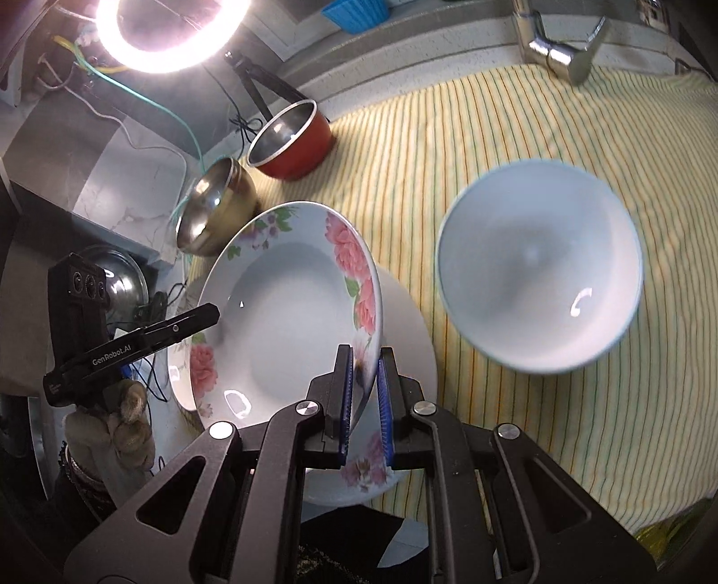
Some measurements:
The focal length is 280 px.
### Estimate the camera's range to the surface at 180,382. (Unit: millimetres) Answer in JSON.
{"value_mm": 314}

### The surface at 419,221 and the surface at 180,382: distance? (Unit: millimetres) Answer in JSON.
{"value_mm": 374}

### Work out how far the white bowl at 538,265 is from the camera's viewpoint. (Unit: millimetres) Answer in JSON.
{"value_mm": 146}

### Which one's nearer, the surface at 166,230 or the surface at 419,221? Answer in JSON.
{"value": "surface at 419,221"}

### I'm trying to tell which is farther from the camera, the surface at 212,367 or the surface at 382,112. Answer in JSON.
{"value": "surface at 382,112"}

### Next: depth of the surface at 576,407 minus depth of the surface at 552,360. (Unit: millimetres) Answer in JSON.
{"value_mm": 26}

